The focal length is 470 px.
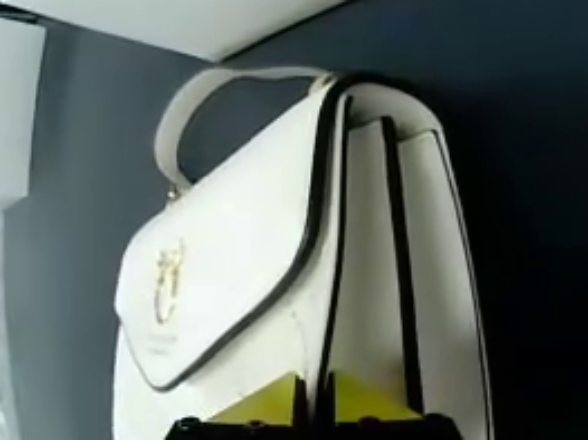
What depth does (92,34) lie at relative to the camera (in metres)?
0.510

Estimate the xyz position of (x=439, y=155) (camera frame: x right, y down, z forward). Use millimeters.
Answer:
(47, -21, 147)

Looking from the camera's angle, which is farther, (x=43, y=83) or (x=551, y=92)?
(x=43, y=83)

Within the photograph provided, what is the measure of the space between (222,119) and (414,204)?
0.172 metres

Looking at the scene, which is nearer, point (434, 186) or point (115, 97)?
point (434, 186)

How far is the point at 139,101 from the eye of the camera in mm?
380

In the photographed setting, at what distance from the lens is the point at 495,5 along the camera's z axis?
15.7 centimetres

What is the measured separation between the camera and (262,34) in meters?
0.250

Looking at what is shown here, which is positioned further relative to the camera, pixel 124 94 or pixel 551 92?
pixel 124 94

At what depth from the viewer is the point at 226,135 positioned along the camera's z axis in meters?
0.280

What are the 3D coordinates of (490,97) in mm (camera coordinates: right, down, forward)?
(72, -45, 160)

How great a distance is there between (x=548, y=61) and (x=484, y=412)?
4.72 inches

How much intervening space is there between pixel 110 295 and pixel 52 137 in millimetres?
324

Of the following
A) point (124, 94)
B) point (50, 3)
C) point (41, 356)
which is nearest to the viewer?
point (50, 3)

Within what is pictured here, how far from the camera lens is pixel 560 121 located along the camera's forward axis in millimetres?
140

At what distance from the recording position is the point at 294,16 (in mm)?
230

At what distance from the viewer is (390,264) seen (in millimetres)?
132

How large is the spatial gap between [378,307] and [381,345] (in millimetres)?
11

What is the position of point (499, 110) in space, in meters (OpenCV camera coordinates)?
(0.075, -0.039, 0.157)

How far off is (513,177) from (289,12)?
142 mm

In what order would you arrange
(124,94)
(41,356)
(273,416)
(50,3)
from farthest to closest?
(41,356) → (124,94) → (50,3) → (273,416)

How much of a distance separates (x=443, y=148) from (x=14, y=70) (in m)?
0.786

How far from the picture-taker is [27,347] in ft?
2.281
